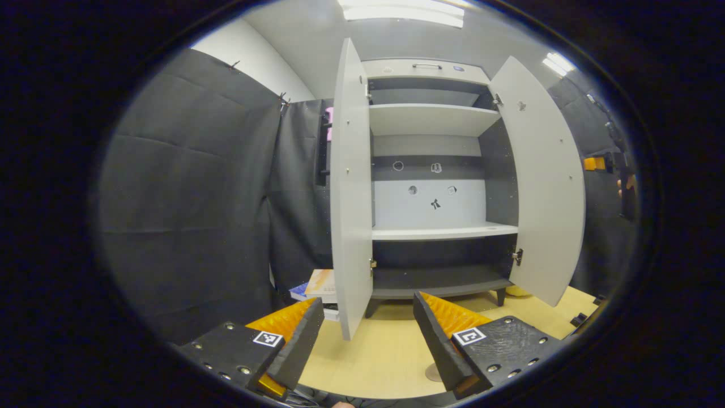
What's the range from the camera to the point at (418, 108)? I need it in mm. 502
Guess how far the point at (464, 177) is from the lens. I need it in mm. 692
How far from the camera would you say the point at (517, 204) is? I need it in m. 0.423
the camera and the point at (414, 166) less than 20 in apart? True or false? False.
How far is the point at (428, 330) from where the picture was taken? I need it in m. 0.091
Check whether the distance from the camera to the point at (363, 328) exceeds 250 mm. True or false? True.
